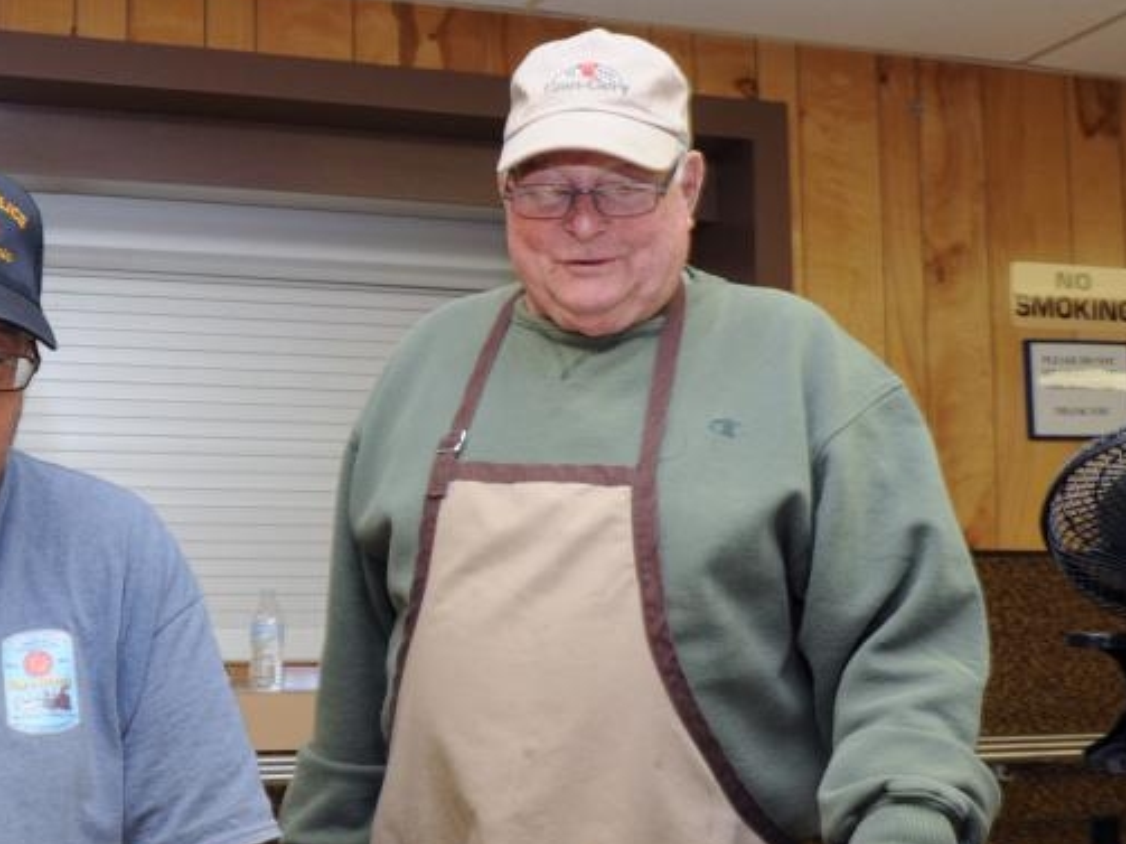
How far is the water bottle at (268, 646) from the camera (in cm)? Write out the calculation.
Opposite edges: (267, 591), (265, 691)
True size: about 22.8 cm
Apparent size = sqrt((267 - 265)^2 + (691 - 591)^2) = 100 px
Focal length: about 1610 px
Distance from the camera = focal length * true size / apparent size = 1610 * 22.8 / 100 = 367.1 cm
